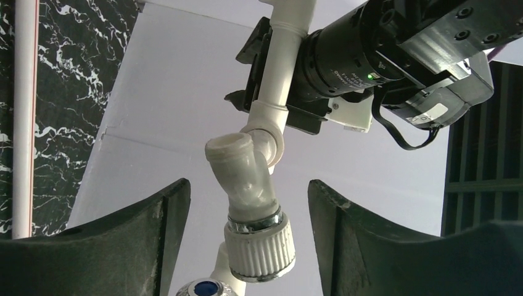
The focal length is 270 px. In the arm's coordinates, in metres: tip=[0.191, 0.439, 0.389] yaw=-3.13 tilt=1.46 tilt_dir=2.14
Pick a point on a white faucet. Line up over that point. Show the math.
White faucet: at (250, 203)
Spot straight below the gripper: left of the image
Gap right in the image ≈ 0.000 m
Gap up in the image ≈ 0.024 m
Image right, in the arm's axes = (cos(yaw), sin(yaw)) = (cos(-3.13), sin(-3.13)) = (-1.000, -0.012)
Image up, in the arm's axes = (-sin(yaw), cos(yaw)) = (0.012, -1.000)
Move = gap right * image right + gap up * image up = 0.000 * (-1.000, -0.012) + 0.024 * (0.012, -1.000) = (0.000, -0.024) m
New position = tip + move = (0.191, 0.439) + (0.000, -0.024) = (0.191, 0.415) m
Length of the move = sqrt(0.000^2 + (-0.024)^2) = 0.024 m
Lined up to begin with (within 0.02 m)? 0.024 >= 0.02, so no
